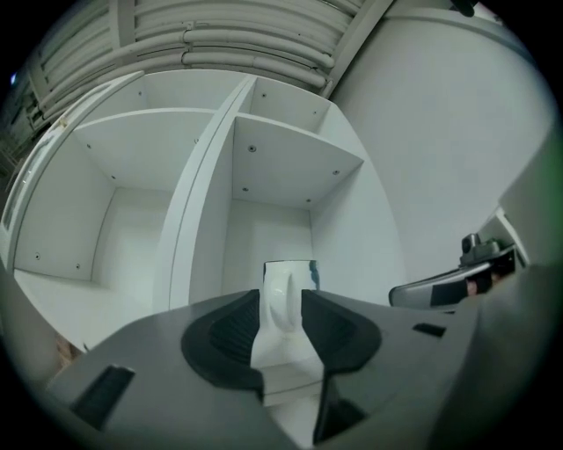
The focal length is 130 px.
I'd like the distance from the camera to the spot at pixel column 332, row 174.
Roughly 28.2 centimetres.
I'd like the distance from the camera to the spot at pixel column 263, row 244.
Roughly 35.6 centimetres.
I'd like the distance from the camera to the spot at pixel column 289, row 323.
Roughly 12.6 centimetres.
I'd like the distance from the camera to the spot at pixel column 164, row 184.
Roughly 28.3 centimetres.
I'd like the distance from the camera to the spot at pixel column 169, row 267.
Roughly 8.0 centimetres.
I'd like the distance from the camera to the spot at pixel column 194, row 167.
Roughly 11.3 centimetres.
